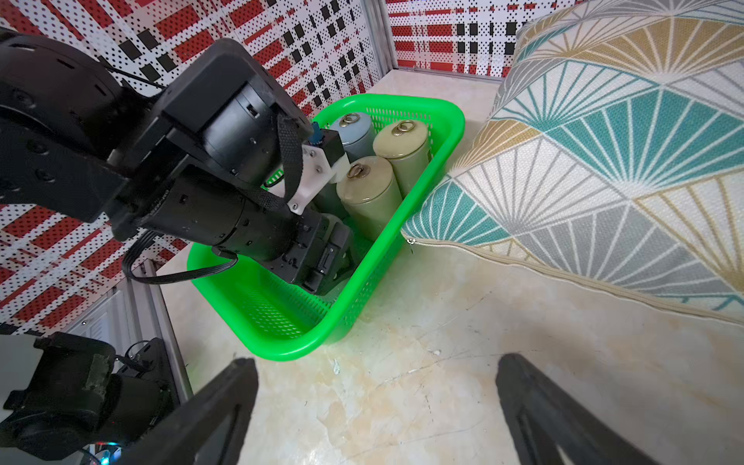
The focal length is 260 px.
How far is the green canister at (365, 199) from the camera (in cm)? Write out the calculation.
True size: about 7.1 cm
Opposite edges: (348, 211), (395, 181)
Size in pixels = sqrt((395 - 348)^2 + (211 - 181)^2) = 56 px
Distance from the camera = focal length * true size / size in pixels = 260 * 7.1 / 56 = 33.0 cm
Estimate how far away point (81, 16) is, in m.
0.362
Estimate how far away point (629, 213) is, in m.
0.176
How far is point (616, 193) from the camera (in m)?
0.179
